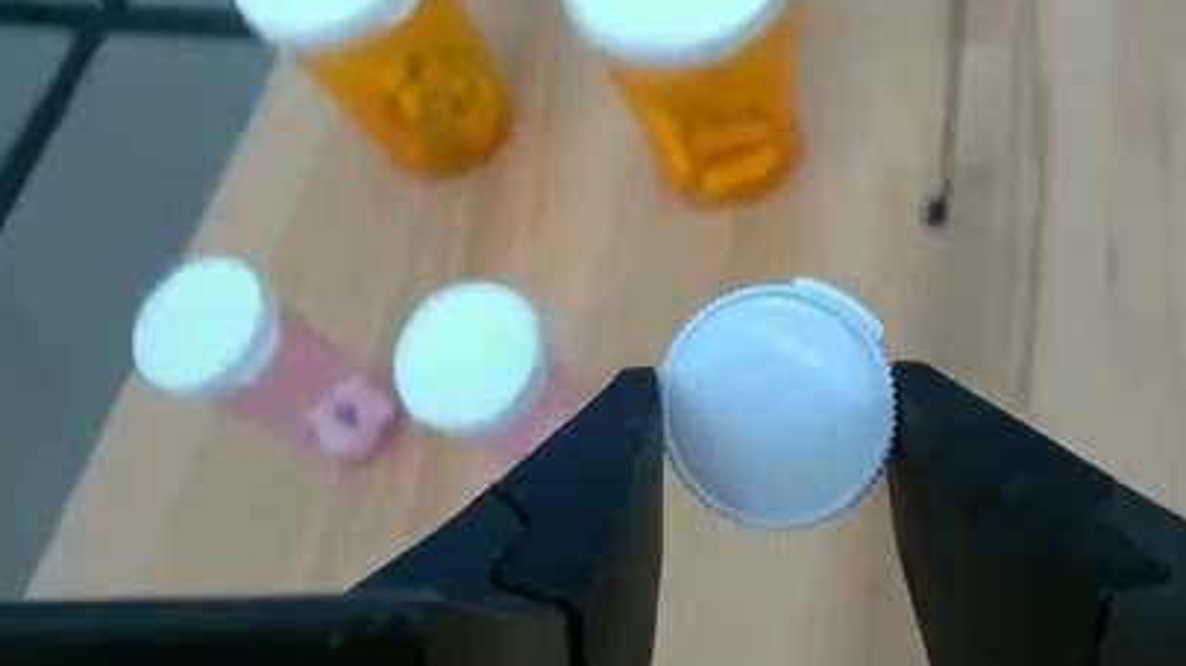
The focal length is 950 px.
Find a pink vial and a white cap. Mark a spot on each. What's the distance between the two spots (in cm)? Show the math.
Pink vial: pixel (485, 388), depth ≈ 15.9 cm
White cap: pixel (773, 374), depth ≈ 9.7 cm
Offset across the image ≈ 4.3 cm
Depth offset = 15.9 - 9.7 = 6.2 cm
Total distance = √(offset across the image² + depth offset²) = √(4.3² + 6.2²) = 7.5 cm
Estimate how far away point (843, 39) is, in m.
0.25
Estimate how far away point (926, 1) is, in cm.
25.2
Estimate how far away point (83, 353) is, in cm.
143.2
